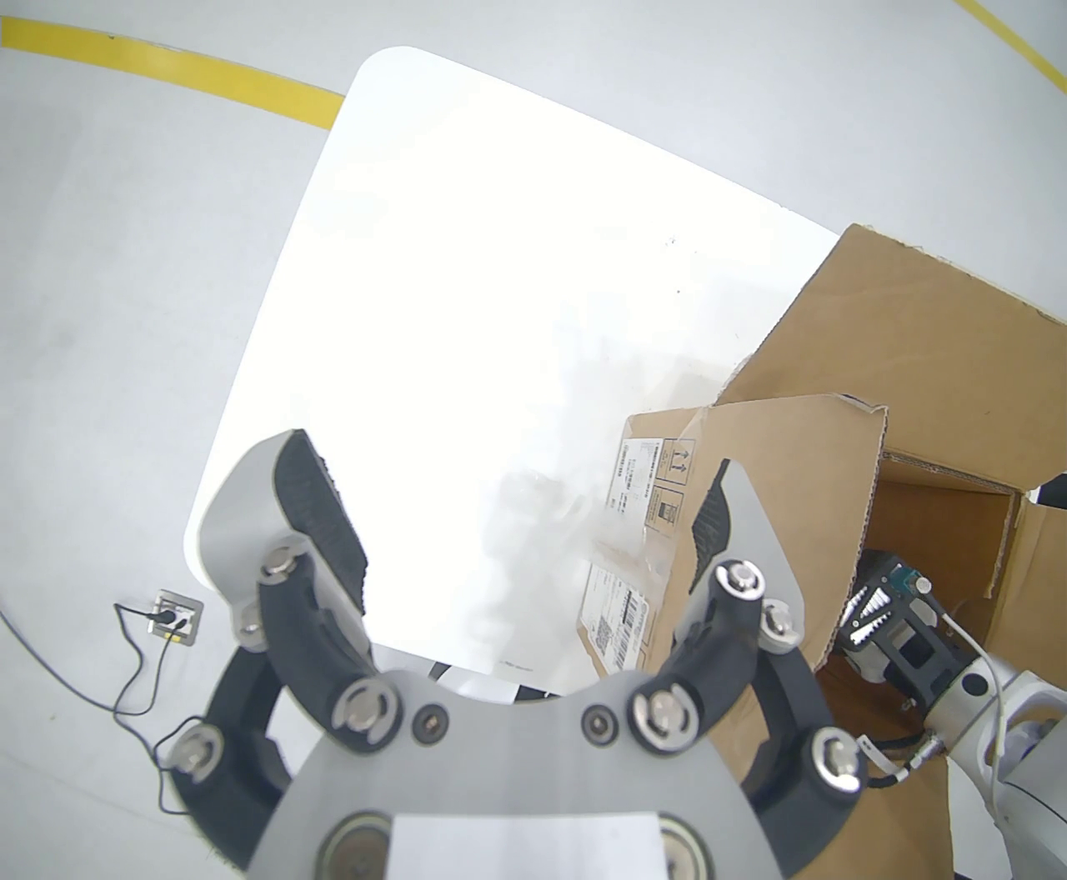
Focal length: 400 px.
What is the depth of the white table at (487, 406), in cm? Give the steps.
Real size ~ 59.7 cm
Edges: (385, 645), (608, 127)
Apparent size = sqrt((608 - 385)**2 + (645 - 127)**2) = 564 px
Depth = focal length * real size / apparent size = 400 * 59.7 / 564 = 42.3 cm
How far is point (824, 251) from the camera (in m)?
0.440
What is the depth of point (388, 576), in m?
0.406
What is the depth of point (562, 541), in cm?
42.2
